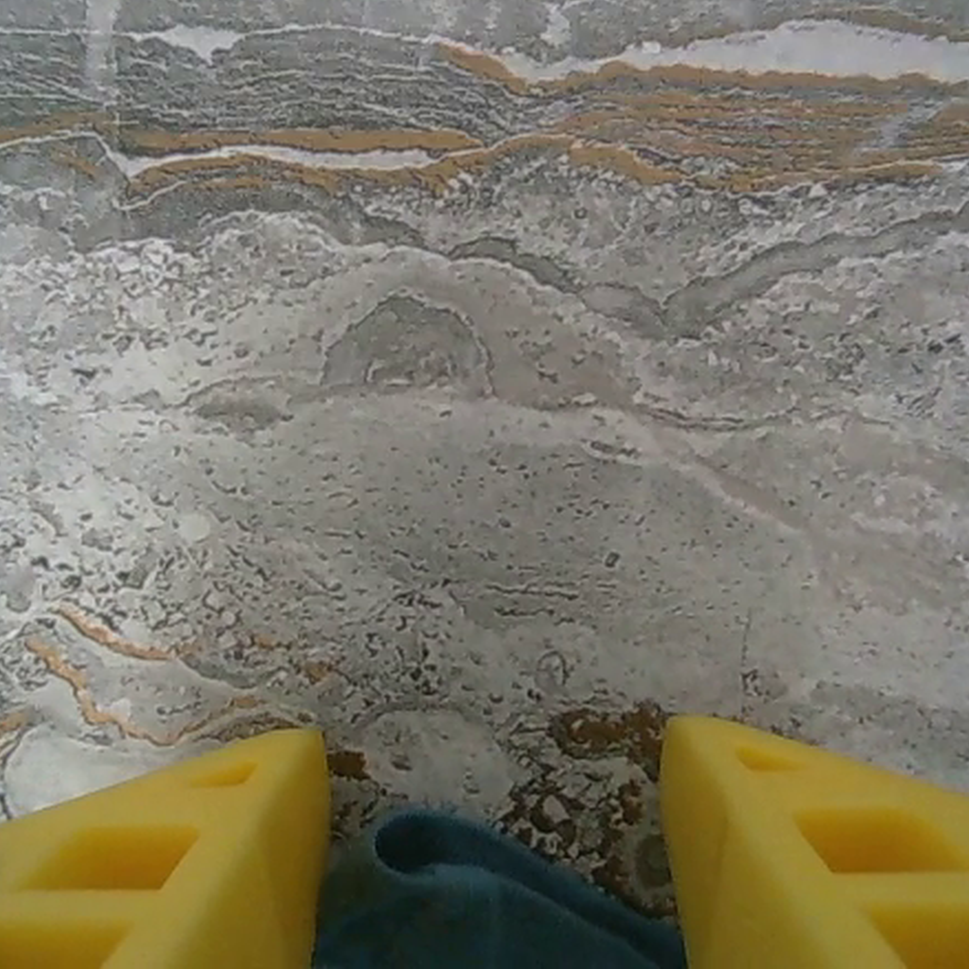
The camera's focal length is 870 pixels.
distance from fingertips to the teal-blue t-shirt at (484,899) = 0.013 m.
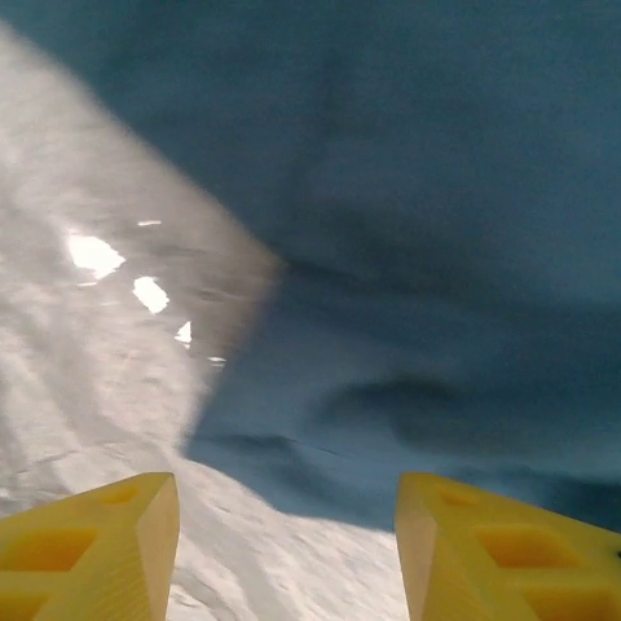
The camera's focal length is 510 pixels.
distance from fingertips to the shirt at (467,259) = 0.065 m.
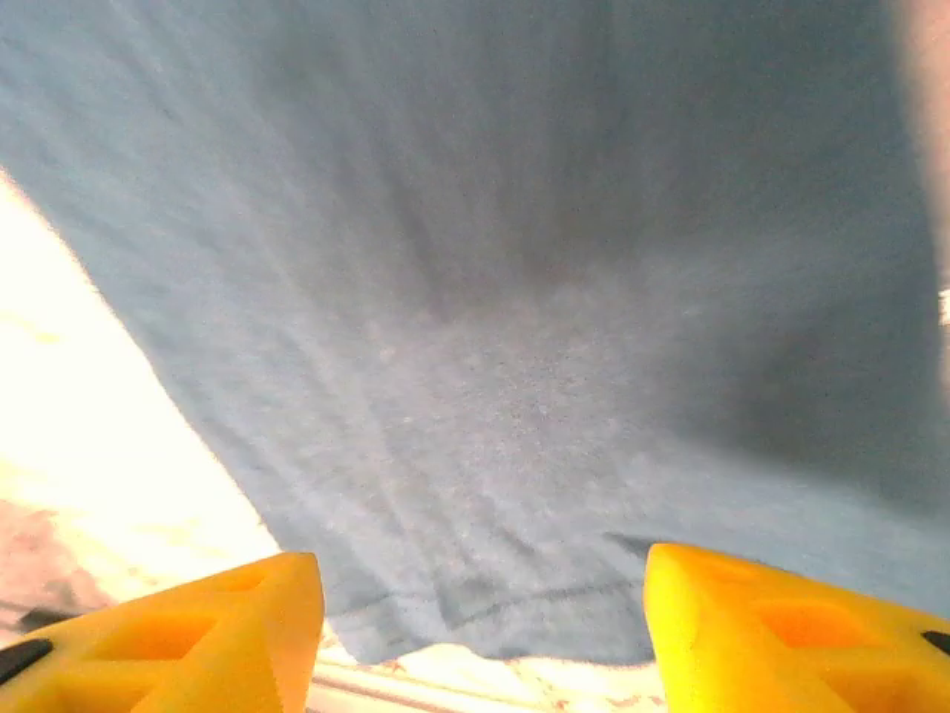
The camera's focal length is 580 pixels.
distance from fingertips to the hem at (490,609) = 0.104 m.
